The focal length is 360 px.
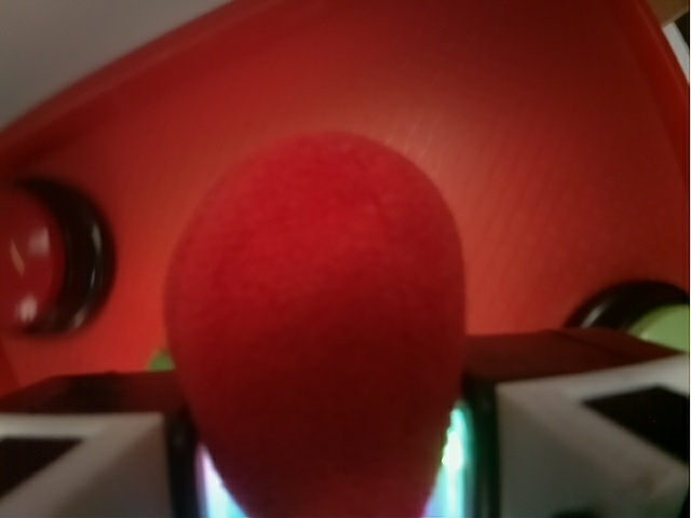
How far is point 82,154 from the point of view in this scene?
17.8cm

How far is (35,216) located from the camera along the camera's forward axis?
15.8 cm

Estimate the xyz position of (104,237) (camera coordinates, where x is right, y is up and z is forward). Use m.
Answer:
(-0.117, 0.014, 0.182)

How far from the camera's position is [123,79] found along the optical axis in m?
0.170

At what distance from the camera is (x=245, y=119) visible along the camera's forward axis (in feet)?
0.568

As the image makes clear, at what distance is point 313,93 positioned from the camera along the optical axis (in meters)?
0.170

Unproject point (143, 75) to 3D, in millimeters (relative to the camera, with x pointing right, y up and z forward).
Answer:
(-93, 95, 171)

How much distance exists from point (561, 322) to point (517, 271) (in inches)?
1.28

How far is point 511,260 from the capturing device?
0.551 ft

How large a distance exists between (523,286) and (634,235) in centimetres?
6.0

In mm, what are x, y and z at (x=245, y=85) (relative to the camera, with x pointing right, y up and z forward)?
(-41, 88, 172)

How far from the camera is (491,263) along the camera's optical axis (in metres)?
0.169

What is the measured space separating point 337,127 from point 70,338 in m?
0.183

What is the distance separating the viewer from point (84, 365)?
19.0 cm

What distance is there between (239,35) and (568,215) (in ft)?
0.593

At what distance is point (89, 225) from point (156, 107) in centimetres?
6.9

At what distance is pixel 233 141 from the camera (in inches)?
6.87

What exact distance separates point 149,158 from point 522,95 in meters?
0.185
